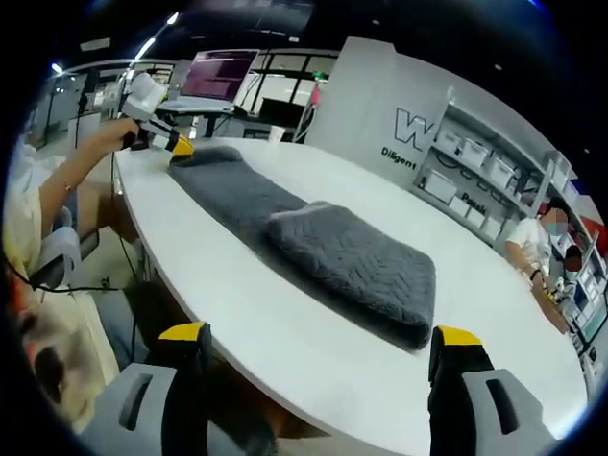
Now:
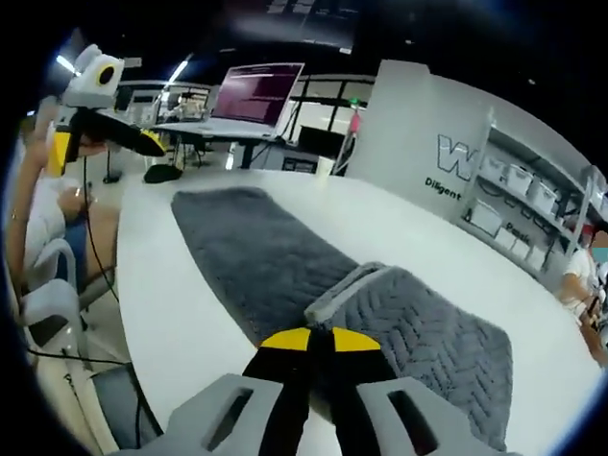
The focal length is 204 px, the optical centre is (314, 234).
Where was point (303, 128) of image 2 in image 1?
[264, 100]
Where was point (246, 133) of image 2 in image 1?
[210, 109]
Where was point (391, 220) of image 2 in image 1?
[326, 174]
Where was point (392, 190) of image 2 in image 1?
[349, 158]
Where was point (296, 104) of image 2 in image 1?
[260, 77]
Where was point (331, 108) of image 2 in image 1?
[294, 80]
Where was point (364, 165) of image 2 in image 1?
[322, 134]
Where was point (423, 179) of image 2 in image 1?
[379, 148]
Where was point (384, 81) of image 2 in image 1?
[348, 56]
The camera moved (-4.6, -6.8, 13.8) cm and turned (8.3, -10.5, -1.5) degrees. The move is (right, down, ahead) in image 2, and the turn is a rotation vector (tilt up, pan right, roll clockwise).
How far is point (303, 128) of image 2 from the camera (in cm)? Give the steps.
In image 1: (264, 100)
Lens distortion: too large to triangulate
Depth ~ 367.0 cm
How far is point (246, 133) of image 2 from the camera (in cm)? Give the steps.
In image 1: (210, 109)
Lens distortion: too large to triangulate
Depth ~ 43.5 cm
